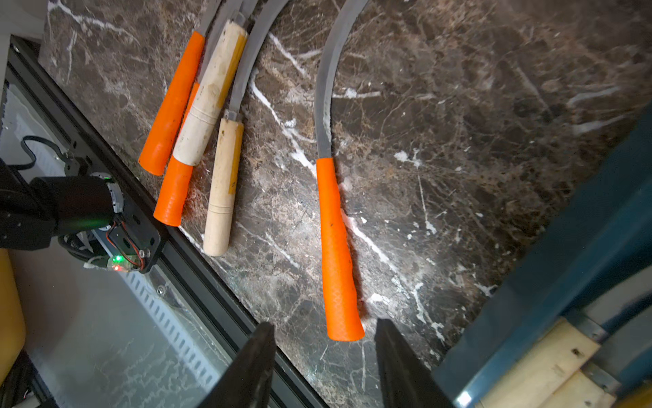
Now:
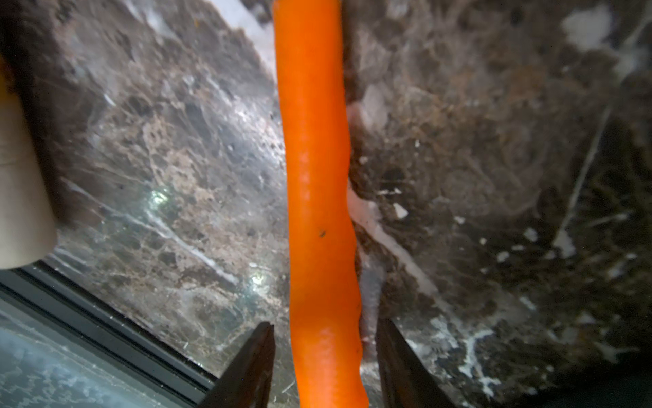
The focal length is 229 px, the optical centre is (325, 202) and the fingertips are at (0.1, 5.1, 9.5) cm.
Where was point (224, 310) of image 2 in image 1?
[291, 288]
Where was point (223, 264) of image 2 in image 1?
[293, 257]
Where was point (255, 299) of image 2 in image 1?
[307, 277]
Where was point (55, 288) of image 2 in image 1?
[213, 285]
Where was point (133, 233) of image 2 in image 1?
[257, 245]
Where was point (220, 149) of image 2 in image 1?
[297, 203]
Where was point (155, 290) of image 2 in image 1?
[259, 278]
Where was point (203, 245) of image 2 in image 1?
[286, 247]
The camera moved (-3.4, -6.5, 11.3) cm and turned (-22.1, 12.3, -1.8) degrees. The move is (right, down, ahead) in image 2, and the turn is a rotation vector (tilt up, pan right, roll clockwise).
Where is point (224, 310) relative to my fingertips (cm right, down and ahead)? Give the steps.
In image 1: (291, 288)
Lens distortion: small
Corrected for the turn = (291, 288) rotated by (22.1, -12.3, 1.8) degrees = (240, 196)
Parallax in y = 196 - 310 = -114 px
Pixels from centre = 196 - 202 = -6 px
Depth = (focal length · move down - pixels from centre · move ahead) / parallax = (229 · (-6.5) - (-6) · 11.3) / (-114) = (-1488.5 - (-67.8)) / (-114) = -1420.7 / (-114) = 12.5 cm
Right of the camera ≈ -5.5 cm
Down from the camera ≈ 5.5 cm
From the fingertips = (right, down, depth) - fingertips = (-5.5, 5.5, 12.5) - (0.1, 5.1, 9.5) = (-5.6, 0.4, 3.0) cm
Between the fingers? no
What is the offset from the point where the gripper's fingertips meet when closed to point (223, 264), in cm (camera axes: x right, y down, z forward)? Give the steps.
In image 1: (293, 257)
Lens distortion: small
Corrected for the turn = (293, 257) rotated by (22.1, -12.3, 1.8) degrees = (241, 166)
Parallax in y = 166 - 264 = -98 px
Pixels from centre = 166 - 202 = -36 px
Depth = (focal length · move down - pixels from centre · move ahead) / parallax = (229 · (-6.5) - (-36) · 11.3) / (-98) = (-1488.5 - (-406.8)) / (-98) = -1081.7 / (-98) = 11.0 cm
Right of the camera ≈ -4.9 cm
Down from the camera ≈ 2.8 cm
From the fingertips = (right, down, depth) - fingertips = (-4.9, 2.8, 11.0) - (0.1, 5.1, 9.5) = (-5.0, -2.3, 1.5) cm
Between the fingers? no
